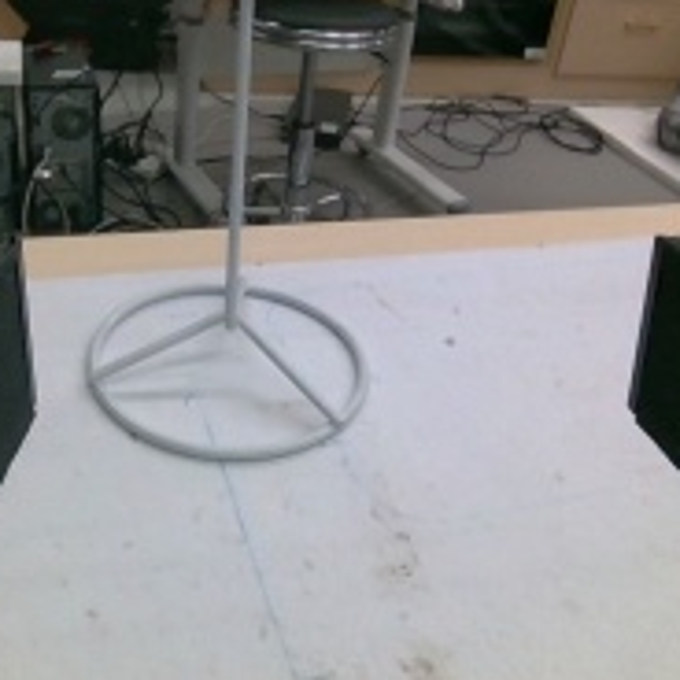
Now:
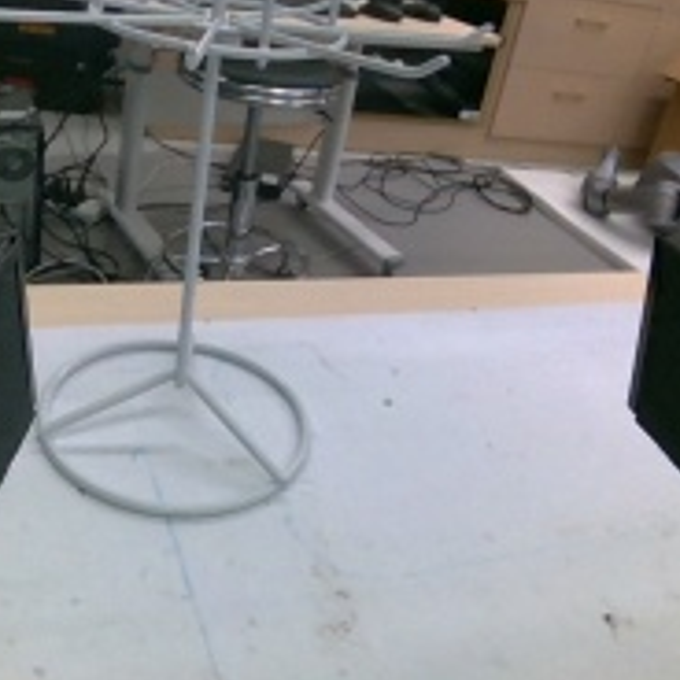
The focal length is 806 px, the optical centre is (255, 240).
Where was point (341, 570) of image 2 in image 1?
[401, 513]
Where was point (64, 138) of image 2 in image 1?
[120, 96]
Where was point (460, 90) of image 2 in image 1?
[523, 27]
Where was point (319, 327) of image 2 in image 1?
[376, 267]
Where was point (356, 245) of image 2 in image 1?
[419, 191]
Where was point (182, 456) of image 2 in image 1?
[236, 399]
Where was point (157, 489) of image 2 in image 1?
[209, 433]
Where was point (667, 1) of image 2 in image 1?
out of view
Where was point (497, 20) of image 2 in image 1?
out of view
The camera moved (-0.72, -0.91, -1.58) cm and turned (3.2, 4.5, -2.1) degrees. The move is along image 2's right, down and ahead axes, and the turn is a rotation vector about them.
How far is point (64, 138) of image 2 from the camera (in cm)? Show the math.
Match in image 1: (120, 96)
Lens distortion: small
With the camera's turn undone = (120, 96) rotated by (-3.2, -4.5, 2.1) degrees = (60, 134)
Disparity in x = 60 − 64 = -4 px, too small to triangulate
Estimated depth ≈ 263.6 cm
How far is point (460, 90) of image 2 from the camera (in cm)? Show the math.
Match in image 1: (523, 27)
Lens distortion: small
With the camera's turn undone = (523, 27) rotated by (-3.2, -4.5, 2.1) degrees = (458, 87)
Disparity in y = 87 − 90 = -3 px, too small to triangulate
Estimated depth ≈ 301.5 cm
